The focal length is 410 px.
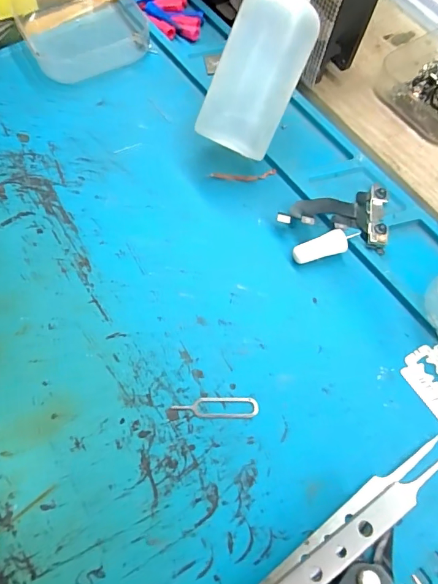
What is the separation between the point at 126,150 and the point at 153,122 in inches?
0.88

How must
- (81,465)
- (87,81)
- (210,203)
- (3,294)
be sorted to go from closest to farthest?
(81,465) < (3,294) < (210,203) < (87,81)

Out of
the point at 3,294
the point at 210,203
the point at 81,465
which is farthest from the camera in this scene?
the point at 210,203

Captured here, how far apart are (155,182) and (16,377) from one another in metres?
0.107

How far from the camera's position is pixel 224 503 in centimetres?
14.5

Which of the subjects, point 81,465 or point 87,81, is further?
point 87,81

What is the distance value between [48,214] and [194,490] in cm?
13.5

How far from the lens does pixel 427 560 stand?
0.141 m

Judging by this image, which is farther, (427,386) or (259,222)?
(259,222)

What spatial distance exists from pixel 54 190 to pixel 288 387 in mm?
140

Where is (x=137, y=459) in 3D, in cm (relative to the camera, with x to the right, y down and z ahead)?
(-3.0, 6.1, 15.0)

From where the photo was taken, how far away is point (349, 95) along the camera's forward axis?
23.4 cm

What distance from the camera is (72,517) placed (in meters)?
0.142

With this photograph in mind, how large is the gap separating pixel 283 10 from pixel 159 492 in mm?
189

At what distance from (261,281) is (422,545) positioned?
0.113 meters

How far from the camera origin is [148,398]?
159 mm

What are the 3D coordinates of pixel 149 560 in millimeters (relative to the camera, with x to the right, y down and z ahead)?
(-23, 90, 138)

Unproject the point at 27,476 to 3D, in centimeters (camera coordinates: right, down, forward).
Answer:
(-6.9, 6.6, 14.7)

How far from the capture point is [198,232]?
0.189 metres

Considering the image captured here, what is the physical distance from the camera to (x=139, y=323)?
171 millimetres

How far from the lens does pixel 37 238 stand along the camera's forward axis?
0.608ft

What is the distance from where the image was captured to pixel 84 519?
142 millimetres

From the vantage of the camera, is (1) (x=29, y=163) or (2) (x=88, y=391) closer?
(2) (x=88, y=391)
